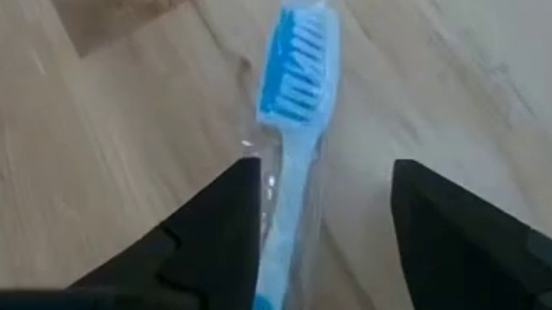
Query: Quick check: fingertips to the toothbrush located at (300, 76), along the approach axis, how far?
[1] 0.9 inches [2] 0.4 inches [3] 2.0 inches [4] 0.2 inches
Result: [1]
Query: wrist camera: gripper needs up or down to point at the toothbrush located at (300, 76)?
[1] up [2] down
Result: [1]
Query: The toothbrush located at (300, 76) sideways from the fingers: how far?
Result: 0.2 inches left
